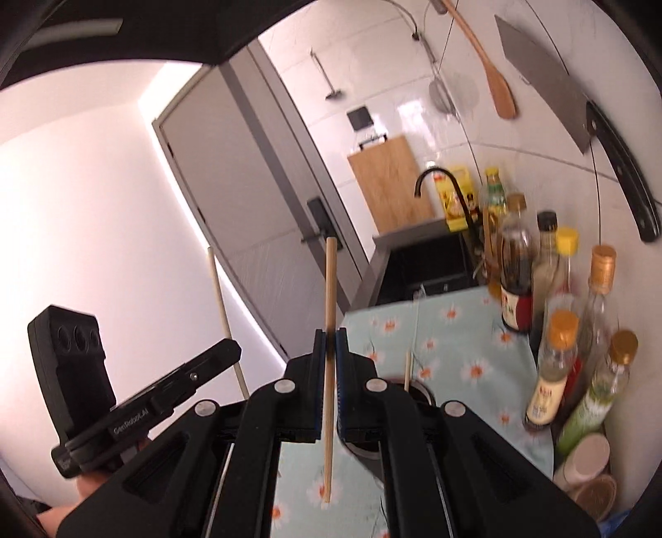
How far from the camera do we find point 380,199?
100.5 cm

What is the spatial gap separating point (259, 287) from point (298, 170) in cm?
78.5

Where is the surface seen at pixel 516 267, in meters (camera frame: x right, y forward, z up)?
(0.323, 0.347, 0.013)

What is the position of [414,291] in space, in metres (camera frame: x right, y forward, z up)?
(0.355, 1.000, -0.068)

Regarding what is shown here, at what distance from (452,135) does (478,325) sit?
0.742m

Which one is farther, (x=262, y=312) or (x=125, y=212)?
(x=262, y=312)

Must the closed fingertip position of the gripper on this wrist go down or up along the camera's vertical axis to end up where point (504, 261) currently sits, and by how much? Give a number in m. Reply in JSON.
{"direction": "up", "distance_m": 0.060}

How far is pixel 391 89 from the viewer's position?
2.523 feet

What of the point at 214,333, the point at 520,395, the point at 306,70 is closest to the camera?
the point at 520,395

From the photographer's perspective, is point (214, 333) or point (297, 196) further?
point (214, 333)

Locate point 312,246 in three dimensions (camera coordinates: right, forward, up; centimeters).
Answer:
(-7.9, 128.7, 14.3)

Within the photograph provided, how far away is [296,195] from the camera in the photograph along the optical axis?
1171mm

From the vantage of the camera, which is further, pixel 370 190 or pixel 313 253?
pixel 313 253

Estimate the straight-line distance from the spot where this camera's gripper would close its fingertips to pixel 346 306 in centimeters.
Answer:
129.5

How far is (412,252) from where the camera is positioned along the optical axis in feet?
3.278

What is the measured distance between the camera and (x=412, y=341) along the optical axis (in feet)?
1.723

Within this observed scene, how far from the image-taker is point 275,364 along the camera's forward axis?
72.89 inches

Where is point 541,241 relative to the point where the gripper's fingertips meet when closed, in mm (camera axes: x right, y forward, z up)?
(298, 132, 84)

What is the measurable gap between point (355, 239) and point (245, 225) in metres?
0.625

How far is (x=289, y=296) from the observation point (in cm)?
151.7

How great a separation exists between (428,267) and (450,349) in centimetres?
60.5

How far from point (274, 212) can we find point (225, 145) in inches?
18.11

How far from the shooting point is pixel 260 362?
173.5cm

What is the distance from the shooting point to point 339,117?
0.897 m

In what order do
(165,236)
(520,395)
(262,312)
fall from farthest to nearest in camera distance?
(262,312) > (165,236) > (520,395)

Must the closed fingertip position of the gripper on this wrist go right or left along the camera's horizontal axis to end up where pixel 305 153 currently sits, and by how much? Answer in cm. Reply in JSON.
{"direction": "left", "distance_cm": 10.0}

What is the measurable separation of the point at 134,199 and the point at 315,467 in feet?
5.094
